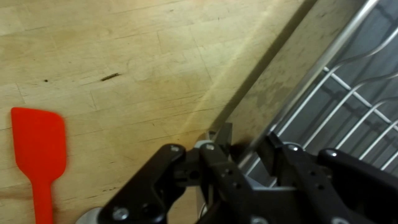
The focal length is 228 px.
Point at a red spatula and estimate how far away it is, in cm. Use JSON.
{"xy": [37, 156], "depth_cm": 26.0}
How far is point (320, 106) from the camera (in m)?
0.246
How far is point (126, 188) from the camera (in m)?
0.093
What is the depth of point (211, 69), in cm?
25.0
